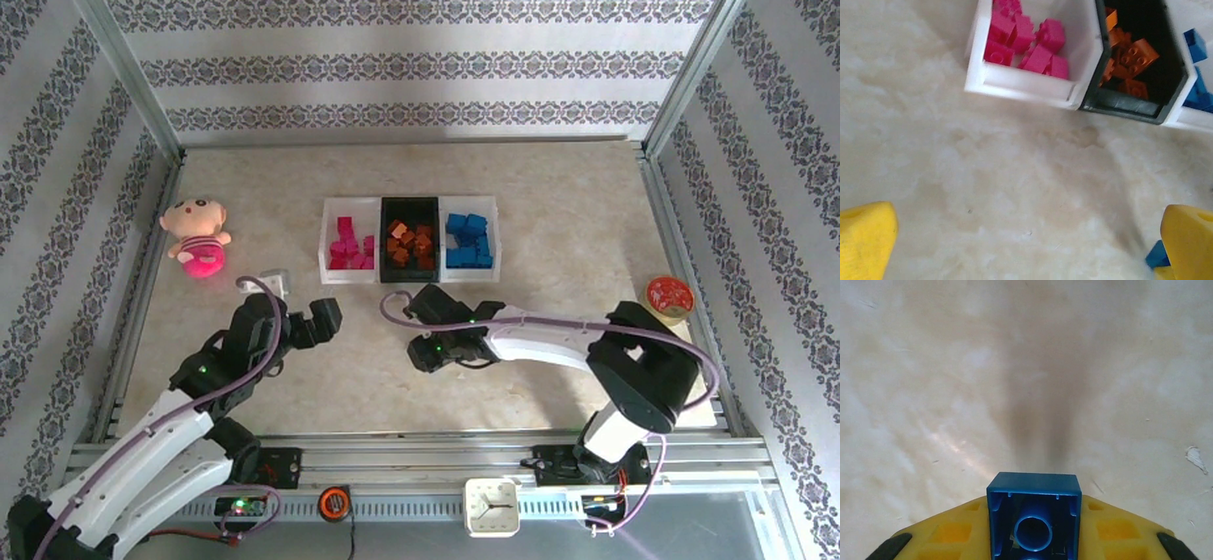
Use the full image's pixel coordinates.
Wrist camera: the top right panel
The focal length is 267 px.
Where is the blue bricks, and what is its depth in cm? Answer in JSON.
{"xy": [1203, 95], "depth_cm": 36.2}
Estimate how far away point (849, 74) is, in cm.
23.2
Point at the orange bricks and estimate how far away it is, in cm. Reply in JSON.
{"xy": [1133, 57], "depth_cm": 33.3}
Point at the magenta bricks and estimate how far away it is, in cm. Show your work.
Location: (1018, 37)
Edge pixels: (1018, 53), (1027, 16)
Apparent span = sqrt((1027 - 1018)**2 + (53 - 16)**2) = 38 px
Real span ~ 4.2 cm
Distance from the camera = focal length * real span / apparent span = 267 * 4.2 / 38 = 29.5 cm
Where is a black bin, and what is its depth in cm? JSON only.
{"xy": [1118, 100], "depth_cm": 29.5}
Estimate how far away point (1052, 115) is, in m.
0.301
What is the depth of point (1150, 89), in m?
0.338
